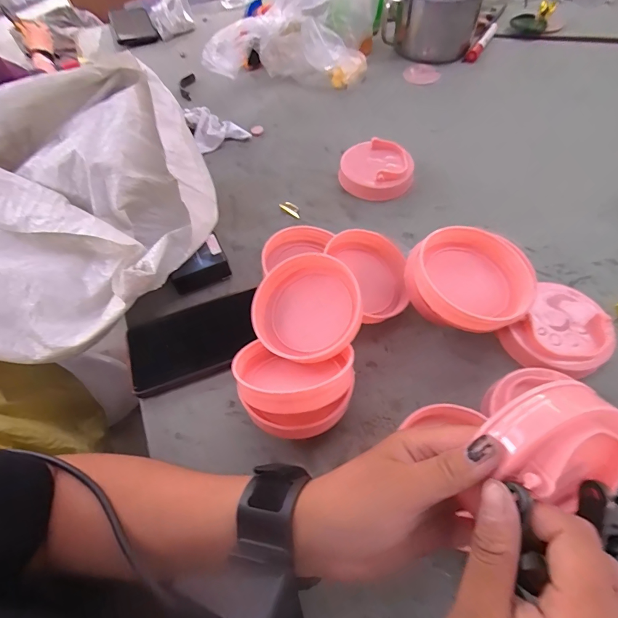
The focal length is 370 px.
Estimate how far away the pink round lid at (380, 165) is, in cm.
48.7
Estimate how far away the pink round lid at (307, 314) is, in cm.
33.0
